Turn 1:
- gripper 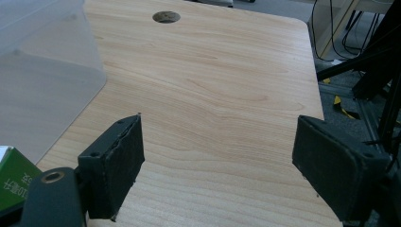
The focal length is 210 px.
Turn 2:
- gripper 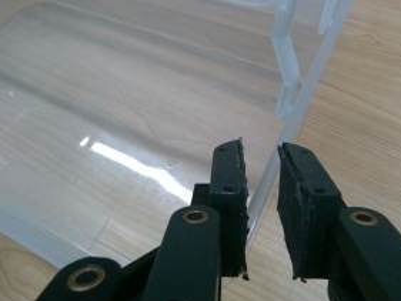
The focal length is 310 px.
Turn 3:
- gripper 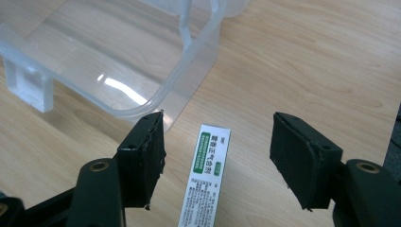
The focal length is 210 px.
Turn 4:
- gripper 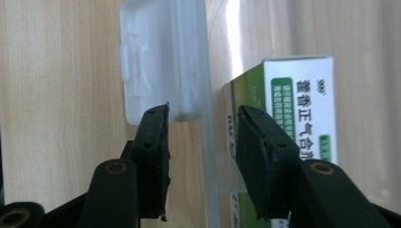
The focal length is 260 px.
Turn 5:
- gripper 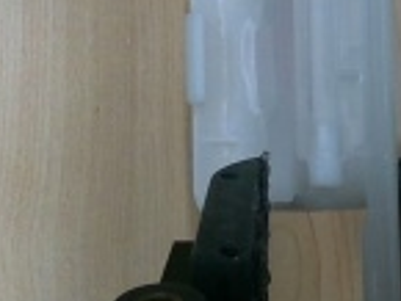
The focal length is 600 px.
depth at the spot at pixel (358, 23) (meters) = 0.090
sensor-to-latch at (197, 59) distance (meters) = 0.177
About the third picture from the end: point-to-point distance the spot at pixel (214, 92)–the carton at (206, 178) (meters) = 0.157
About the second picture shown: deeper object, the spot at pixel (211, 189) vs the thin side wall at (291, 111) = thin side wall at (291, 111)
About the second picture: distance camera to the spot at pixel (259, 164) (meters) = 0.214
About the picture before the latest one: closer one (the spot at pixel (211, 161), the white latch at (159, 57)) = spot at pixel (211, 161)
